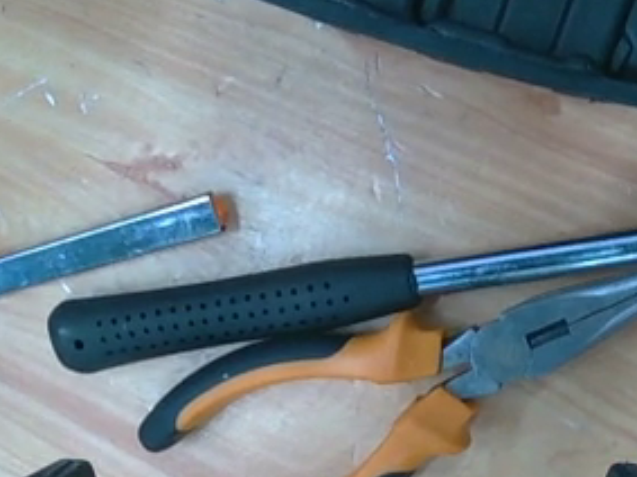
To get the metal bar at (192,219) out of the picture by the shortest sideways route, do I slide it left or right? Answer: left
Placing a thin print of this photo face down on a lightbox and looking down through the paper, which side would the metal bar appear on: right or left? Answer: right
